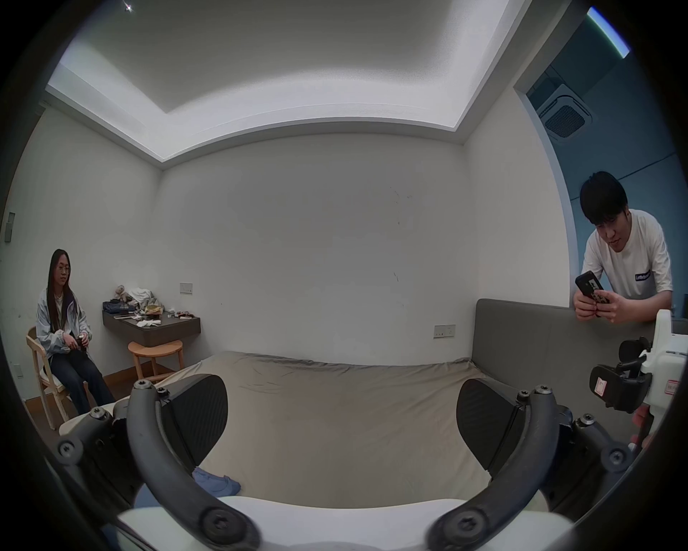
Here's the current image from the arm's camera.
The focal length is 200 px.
camera depth of the surface at x=524, y=259:
0.87m
range to the surface at x=272, y=175:
1.50m
the surface at x=273, y=414 range from camera:
0.75m
the surface at x=317, y=126 camera distance:
1.39m
true distance the surface at x=524, y=259 to the surface at x=273, y=414:
1.53m
the surface at x=383, y=186 distance from the surface at x=272, y=175:
0.92m
depth reading for the surface at x=383, y=186:
1.44m
the surface at x=299, y=165 depth from viewpoint:
1.49m
